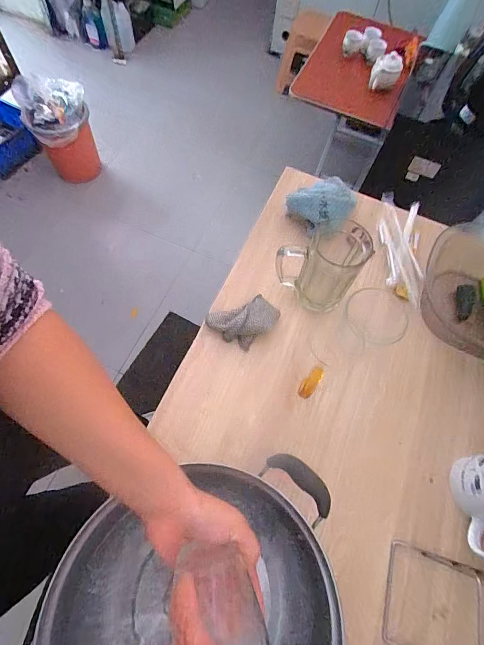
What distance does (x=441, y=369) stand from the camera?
0.50 m

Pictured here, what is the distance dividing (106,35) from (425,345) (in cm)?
228.5

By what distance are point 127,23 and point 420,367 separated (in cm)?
220.1

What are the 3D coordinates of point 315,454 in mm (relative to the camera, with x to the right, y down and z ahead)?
(98, 176, 444)

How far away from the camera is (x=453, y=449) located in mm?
459

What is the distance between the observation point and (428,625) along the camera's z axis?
0.37 metres

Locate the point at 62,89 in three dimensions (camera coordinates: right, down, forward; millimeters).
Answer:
(-697, -908, 1298)

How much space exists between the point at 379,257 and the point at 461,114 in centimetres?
51.9

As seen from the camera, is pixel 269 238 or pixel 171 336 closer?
pixel 269 238

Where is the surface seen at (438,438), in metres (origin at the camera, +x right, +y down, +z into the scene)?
(0.274, 0.162, 0.466)

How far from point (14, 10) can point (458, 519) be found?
9.732 ft

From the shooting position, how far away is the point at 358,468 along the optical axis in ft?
1.46

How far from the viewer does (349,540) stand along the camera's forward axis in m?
0.41

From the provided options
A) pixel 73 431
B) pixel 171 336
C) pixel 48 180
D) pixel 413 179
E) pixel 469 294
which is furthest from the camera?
pixel 48 180

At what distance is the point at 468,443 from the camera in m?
0.46

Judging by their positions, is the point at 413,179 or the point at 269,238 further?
the point at 413,179

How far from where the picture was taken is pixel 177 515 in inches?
10.96

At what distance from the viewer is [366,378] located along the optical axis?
1.594 feet

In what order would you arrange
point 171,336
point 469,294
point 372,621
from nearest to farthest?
point 372,621
point 469,294
point 171,336

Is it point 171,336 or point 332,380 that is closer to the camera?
point 332,380

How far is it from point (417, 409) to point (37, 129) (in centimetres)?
155.2

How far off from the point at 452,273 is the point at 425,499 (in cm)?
36.0

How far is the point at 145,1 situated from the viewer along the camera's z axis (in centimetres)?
186.5
